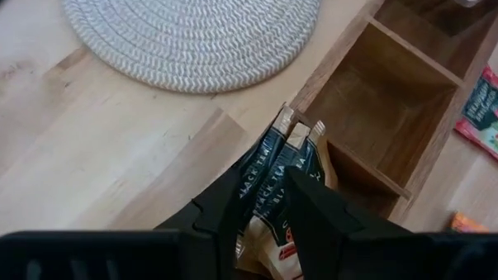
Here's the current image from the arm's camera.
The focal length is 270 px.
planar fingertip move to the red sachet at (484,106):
Right 0.175 m / up 0.006 m.
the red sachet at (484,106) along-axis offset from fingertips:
0.100 m.
